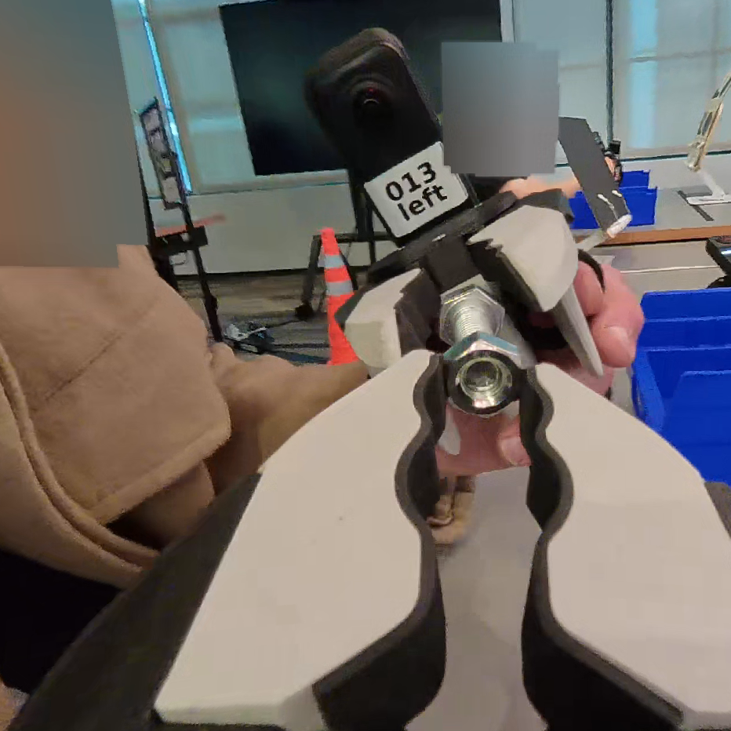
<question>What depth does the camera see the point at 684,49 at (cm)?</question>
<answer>about 436.6 centimetres</answer>
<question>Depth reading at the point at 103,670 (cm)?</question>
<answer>about 7.2 centimetres</answer>
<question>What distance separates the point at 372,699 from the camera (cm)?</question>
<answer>about 6.8 centimetres</answer>
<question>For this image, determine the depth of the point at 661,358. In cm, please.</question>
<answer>about 52.8 centimetres</answer>
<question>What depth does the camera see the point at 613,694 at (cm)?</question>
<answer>about 6.1 centimetres</answer>
